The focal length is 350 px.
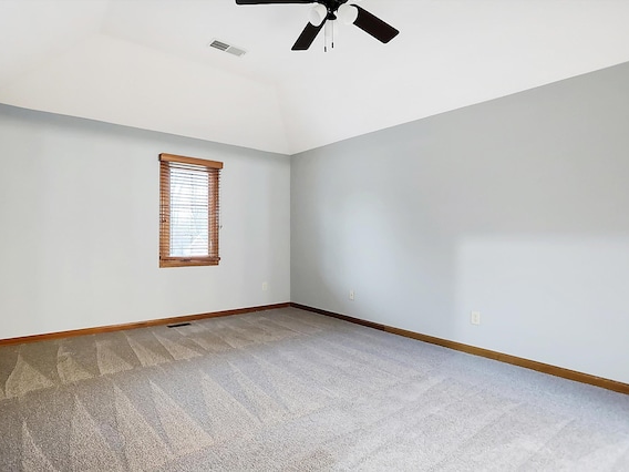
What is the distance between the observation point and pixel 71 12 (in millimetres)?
2619

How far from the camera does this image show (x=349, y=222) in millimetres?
4692

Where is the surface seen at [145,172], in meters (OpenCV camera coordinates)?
(-2.11, -0.79, 4.28)

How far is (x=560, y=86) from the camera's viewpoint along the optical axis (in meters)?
2.90

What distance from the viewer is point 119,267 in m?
4.09

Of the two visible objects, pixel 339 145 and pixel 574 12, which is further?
pixel 339 145

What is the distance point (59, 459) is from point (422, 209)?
357cm

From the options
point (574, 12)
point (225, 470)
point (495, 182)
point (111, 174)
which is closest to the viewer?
point (225, 470)

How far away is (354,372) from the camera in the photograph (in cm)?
293

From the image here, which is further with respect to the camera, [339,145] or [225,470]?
[339,145]

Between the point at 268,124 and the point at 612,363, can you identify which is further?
the point at 268,124

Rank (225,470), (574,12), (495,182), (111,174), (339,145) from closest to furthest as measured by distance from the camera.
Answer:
1. (225,470)
2. (574,12)
3. (495,182)
4. (111,174)
5. (339,145)

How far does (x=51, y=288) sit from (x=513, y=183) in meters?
4.79

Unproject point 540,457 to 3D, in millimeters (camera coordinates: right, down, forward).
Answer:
(1186, 1158, 1840)

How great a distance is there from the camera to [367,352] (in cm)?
344

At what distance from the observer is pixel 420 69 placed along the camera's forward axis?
333 cm

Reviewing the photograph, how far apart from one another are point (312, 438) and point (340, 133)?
12.2 feet

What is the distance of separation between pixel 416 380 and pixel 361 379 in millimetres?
439

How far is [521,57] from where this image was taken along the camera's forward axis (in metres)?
2.87

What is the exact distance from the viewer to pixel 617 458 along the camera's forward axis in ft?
6.06

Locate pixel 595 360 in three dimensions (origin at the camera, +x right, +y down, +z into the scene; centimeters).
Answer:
(219, 97, 275)

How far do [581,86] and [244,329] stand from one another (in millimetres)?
4060

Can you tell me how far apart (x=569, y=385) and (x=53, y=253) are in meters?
5.01
